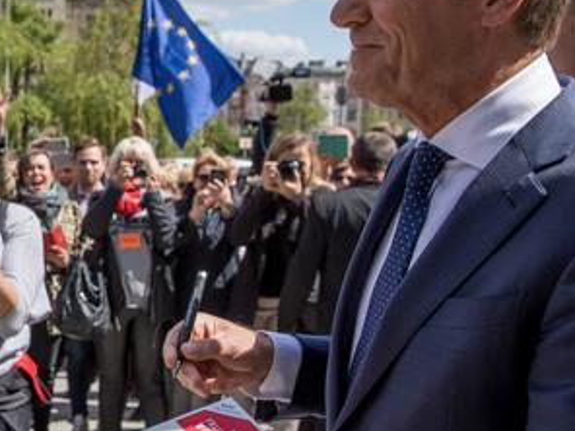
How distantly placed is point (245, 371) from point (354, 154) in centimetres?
525

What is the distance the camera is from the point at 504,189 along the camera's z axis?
4.91 feet

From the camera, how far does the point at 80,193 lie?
9.44 m

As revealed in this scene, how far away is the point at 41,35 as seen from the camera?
243 ft

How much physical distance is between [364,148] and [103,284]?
210 cm

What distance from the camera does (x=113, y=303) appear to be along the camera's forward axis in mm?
7896

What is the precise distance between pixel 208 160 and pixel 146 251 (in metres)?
0.83

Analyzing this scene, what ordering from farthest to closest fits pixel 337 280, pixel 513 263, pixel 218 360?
pixel 337 280 → pixel 218 360 → pixel 513 263

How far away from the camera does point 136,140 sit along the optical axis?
26.8 ft

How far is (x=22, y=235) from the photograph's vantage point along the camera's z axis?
355cm

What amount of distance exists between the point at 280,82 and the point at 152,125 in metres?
44.4

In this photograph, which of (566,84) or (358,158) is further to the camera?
(358,158)

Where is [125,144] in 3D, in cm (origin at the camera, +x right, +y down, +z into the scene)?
(-116, -51, 804)

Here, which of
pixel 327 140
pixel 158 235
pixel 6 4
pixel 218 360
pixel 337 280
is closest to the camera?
pixel 218 360

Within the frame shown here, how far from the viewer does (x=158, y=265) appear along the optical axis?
26.0 feet

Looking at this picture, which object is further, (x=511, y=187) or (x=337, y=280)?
(x=337, y=280)

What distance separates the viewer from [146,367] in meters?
8.08

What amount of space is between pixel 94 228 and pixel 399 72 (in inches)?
247

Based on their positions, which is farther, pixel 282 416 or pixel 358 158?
pixel 358 158

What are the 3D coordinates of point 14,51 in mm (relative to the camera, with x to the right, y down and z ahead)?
(-14341, -8676, 58220)

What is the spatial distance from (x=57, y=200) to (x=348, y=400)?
6761mm

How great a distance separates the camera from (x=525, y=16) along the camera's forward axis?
160cm

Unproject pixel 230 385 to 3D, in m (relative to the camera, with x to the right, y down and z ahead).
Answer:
(-0.10, 0.30, 1.97)
